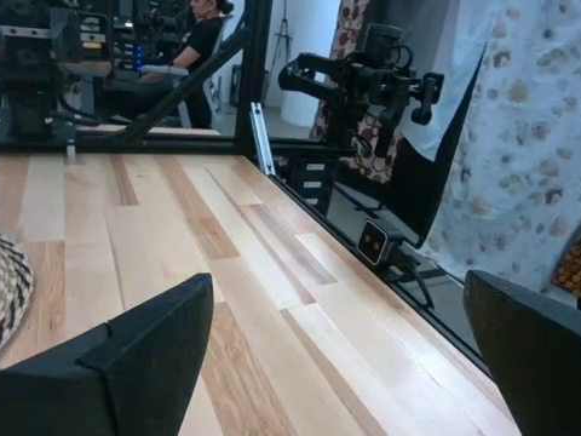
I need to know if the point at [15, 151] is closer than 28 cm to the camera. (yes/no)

no

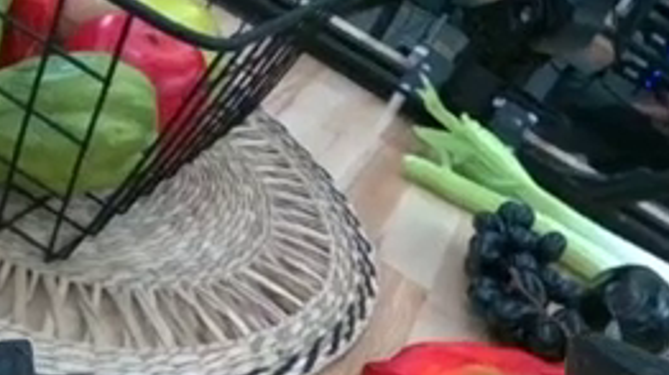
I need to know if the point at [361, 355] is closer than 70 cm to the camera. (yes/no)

yes

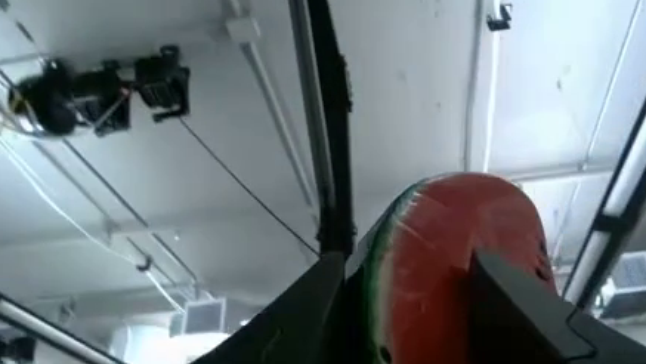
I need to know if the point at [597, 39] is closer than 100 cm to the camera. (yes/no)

no

